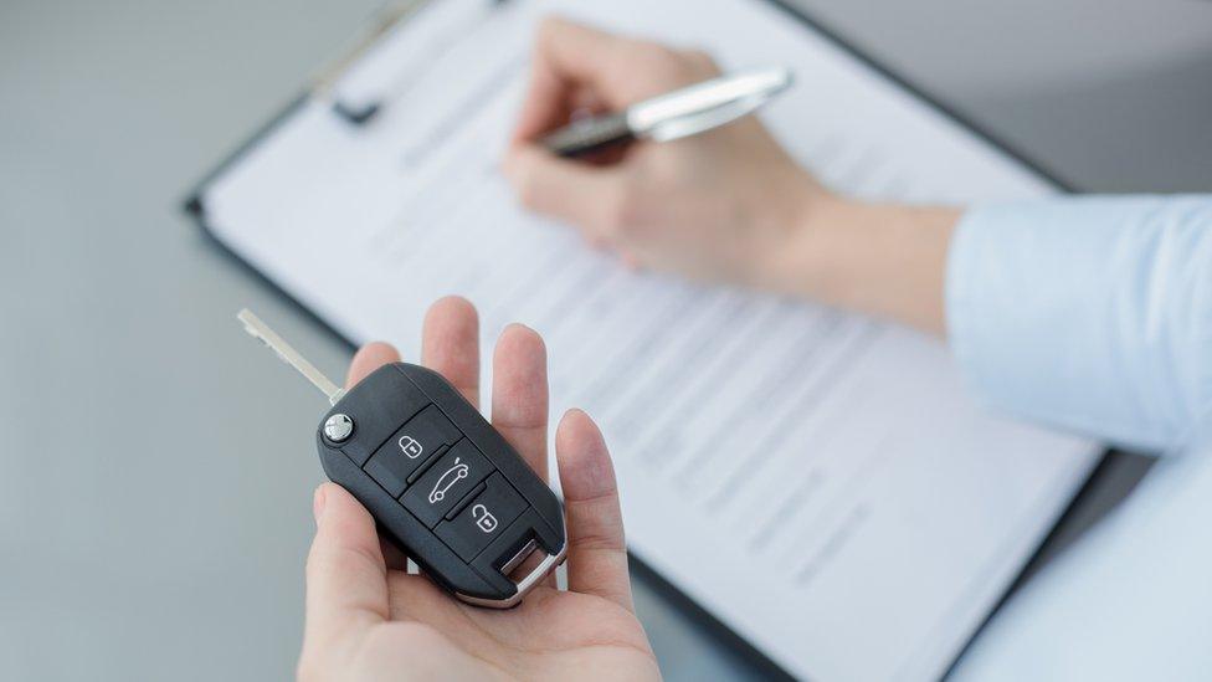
To fit around the car key fob @ (436, 477), the fingers should spread 0.044 meters.
End to end, the car key fob @ (436, 477) spans about 0.115 meters.
Between the metal key blade @ (289, 355) and the car key fob @ (436, 477), the distance is 0.064 meters.
